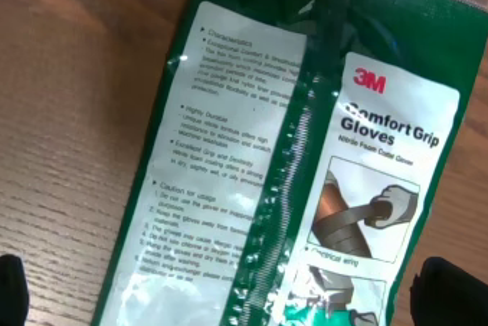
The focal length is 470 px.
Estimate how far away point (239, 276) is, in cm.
20.2
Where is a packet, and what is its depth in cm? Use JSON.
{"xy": [326, 52], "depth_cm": 20.7}
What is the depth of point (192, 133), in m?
0.20
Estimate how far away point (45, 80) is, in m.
0.20
